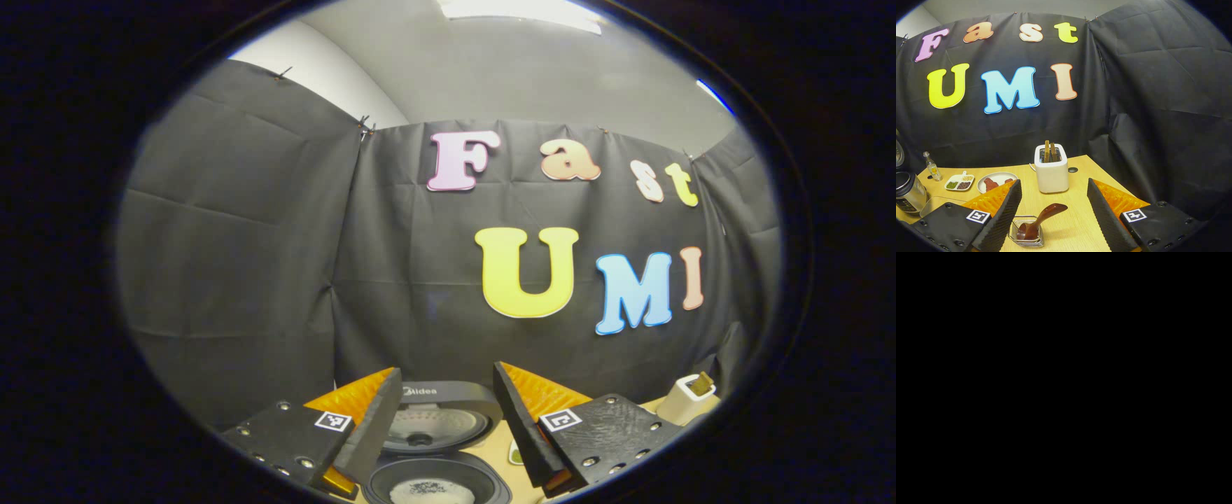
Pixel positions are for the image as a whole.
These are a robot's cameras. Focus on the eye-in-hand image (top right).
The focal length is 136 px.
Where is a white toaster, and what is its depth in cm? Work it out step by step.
Pixel: (1051, 173)
Edges: (1034, 168), (1067, 165)
Apparent size = sqrt((1067 - 1034)^2 + (168 - 165)^2) = 33 px
True size ≈ 11.5 cm
Distance = focal length * true size / apparent size = 136 * 11.5 / 33 = 47.4 cm
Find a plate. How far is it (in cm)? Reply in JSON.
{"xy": [996, 180], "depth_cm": 56.8}
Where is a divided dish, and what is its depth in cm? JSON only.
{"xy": [959, 182], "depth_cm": 51.2}
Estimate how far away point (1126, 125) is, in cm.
79.8
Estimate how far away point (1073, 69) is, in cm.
90.9
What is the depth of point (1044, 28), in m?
0.855
